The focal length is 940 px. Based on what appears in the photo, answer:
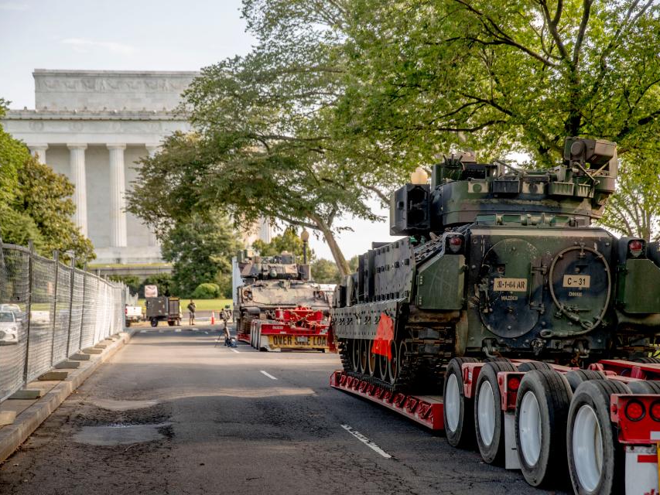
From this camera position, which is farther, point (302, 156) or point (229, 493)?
point (302, 156)

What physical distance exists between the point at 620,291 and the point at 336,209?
25.8 metres

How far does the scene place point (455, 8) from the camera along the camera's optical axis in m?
21.0

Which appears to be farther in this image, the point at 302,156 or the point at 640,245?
the point at 302,156

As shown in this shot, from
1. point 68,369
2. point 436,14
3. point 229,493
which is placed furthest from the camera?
point 436,14

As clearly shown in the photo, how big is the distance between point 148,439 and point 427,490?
3970mm

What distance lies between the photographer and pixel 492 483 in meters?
8.13

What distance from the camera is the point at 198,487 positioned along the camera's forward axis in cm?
789

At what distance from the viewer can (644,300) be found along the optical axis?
11.1 meters

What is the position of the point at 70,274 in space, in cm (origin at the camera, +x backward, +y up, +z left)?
(-1781, -52, 493)

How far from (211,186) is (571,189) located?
2412 cm

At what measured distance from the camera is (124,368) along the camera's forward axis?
21.8 metres

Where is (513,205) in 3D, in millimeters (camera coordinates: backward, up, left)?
(-12356, 552, -2402)

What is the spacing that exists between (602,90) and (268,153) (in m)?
17.9

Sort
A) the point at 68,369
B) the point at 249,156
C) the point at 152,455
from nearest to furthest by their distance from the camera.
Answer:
the point at 152,455, the point at 68,369, the point at 249,156

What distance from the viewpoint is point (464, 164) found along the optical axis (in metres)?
13.3

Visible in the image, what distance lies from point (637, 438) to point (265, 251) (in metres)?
66.9

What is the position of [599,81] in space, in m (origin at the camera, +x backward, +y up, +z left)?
(-19.50, 3.43, -5.56)

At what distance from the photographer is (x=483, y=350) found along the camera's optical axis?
11154 mm

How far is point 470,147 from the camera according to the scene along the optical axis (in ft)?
80.2

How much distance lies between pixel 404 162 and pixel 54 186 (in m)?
41.3

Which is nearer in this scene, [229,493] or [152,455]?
[229,493]

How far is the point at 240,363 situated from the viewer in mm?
23336
